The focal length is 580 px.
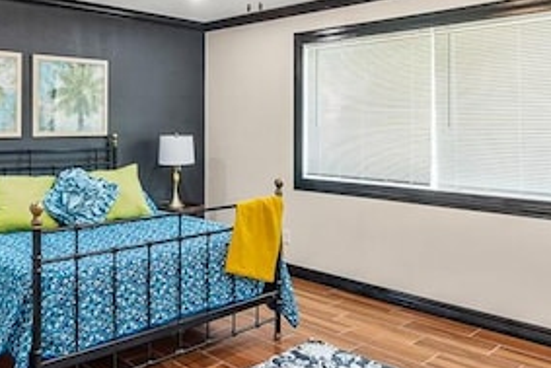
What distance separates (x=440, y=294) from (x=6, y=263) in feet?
9.21

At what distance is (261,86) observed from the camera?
207 inches

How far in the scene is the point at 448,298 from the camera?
13.5 feet

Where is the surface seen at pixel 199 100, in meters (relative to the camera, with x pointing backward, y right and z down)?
(-5.82, -0.79, -0.87)

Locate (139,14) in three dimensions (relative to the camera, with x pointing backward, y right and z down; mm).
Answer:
(-5126, -1259, -1568)

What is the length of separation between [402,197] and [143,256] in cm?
205

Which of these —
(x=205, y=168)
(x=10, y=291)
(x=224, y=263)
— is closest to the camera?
(x=10, y=291)

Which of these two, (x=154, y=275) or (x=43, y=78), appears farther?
(x=43, y=78)

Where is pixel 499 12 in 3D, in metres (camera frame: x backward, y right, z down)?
(-3.69, 1.46, -1.13)

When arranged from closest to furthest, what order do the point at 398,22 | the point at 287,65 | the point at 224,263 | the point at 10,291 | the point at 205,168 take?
the point at 10,291
the point at 224,263
the point at 398,22
the point at 287,65
the point at 205,168

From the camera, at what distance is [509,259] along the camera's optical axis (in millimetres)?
3793

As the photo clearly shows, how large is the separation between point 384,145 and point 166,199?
224 centimetres

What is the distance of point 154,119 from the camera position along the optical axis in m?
5.43

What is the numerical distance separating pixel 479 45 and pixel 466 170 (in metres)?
0.85

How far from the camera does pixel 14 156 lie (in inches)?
176

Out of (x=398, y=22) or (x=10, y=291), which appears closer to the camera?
(x=10, y=291)

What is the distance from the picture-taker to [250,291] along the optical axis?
12.2 ft

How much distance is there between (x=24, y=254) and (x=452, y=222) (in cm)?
274

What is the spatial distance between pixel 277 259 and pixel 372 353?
78 cm

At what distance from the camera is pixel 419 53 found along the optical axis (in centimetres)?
418

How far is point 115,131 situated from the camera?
512 cm

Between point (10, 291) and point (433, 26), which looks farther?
point (433, 26)

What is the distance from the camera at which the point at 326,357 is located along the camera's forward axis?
346 cm
